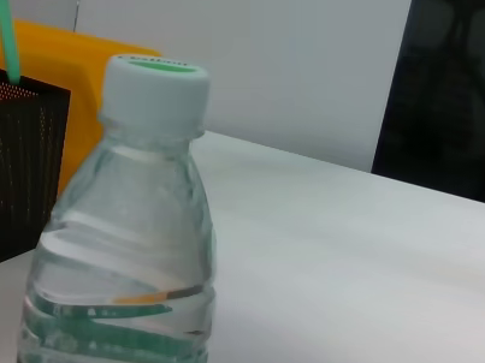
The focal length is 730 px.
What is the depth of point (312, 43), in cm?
87.4
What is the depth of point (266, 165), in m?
0.789
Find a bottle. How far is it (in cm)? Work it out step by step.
Position in the image: (118, 305)
Edges: (52, 216), (212, 236)
Apparent span = sqrt((212 - 52)**2 + (236 - 216)**2) = 161 px
True span ~ 4.8 cm
Depth = focal length * true span / apparent span = 730 * 4.8 / 161 = 21.8 cm
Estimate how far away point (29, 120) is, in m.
0.453
